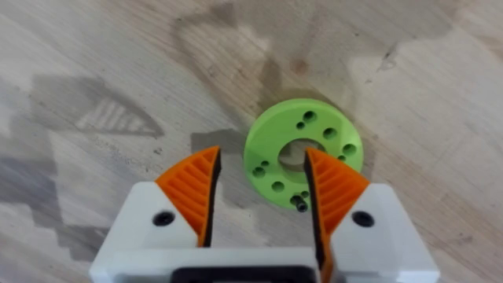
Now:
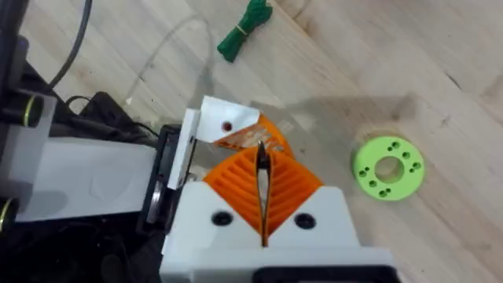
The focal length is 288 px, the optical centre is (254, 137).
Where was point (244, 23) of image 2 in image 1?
out of view
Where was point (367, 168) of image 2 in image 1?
[265, 163]
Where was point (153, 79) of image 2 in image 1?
out of view
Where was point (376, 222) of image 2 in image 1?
[300, 235]
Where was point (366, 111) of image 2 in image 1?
[247, 62]
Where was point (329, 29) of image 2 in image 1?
out of view
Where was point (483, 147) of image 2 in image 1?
[458, 91]
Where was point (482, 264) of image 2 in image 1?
[459, 262]
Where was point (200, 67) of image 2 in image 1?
out of view
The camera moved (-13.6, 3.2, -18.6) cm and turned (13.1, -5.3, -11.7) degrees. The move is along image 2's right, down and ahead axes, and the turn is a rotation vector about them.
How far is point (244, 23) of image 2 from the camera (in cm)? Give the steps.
In image 1: out of view, so can't triangulate
Estimated depth ≈ 40.3 cm
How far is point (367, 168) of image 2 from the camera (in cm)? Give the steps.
In image 1: (265, 163)
Lens distortion: small
Without the rotation = (265, 163) rotated by (-13.1, 5.3, 11.7) degrees = (280, 237)
Shift in x = 280 - 367 = -87 px
Pixels from centre = 280 - 254 = 26 px
Depth = (focal length * move right - pixels from centre * move ahead) / shift = (288 * (-13.6) - 26 * (-18.6)) / (-87) = (-3916.8 - (-483.6)) / (-87) = -3433.2 / (-87) = 39.5 cm
